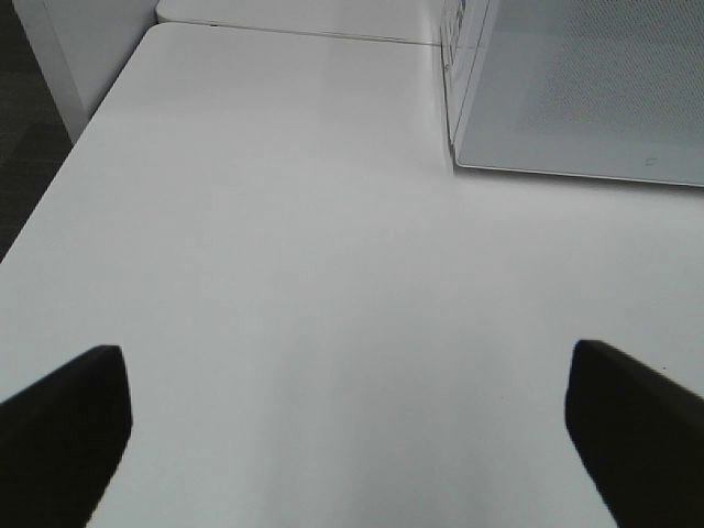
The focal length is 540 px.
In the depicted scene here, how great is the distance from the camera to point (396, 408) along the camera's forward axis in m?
0.363

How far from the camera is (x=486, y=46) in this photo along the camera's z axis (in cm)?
43.3

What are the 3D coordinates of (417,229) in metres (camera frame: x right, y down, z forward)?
(0.059, -0.009, 0.474)

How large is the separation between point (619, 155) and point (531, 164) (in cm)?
7.5

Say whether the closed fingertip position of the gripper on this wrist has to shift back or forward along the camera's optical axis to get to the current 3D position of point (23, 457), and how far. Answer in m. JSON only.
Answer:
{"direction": "back", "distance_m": 0.037}

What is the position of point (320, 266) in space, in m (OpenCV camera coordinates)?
(-0.024, 0.022, 0.442)

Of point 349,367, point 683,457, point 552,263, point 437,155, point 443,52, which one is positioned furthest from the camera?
point 443,52

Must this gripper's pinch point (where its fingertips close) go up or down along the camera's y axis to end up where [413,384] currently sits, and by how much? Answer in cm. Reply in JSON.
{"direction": "down", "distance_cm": 6.8}

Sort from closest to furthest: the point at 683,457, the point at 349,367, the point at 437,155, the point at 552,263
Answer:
the point at 683,457 → the point at 349,367 → the point at 552,263 → the point at 437,155

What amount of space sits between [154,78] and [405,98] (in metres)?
0.284

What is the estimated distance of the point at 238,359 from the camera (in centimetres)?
38.3

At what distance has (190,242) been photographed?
1.490ft

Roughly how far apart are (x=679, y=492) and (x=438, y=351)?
0.310 metres

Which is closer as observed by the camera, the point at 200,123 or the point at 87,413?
the point at 87,413

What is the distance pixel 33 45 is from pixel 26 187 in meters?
1.342

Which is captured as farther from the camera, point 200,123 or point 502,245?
point 200,123

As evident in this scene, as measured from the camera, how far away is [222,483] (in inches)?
12.89

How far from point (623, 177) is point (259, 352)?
369 millimetres

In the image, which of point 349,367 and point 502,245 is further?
point 502,245

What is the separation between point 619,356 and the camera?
0.105 metres

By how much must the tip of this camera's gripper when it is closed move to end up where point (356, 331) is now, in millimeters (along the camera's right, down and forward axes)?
(5, 36, 281)

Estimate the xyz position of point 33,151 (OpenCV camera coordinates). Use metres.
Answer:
(-1.040, -0.292, 1.803)

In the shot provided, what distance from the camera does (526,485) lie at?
334mm

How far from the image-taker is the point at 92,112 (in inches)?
23.75

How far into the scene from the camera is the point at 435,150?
548 mm

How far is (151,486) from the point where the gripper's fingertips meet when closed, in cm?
26.2

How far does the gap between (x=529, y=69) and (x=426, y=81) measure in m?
0.215
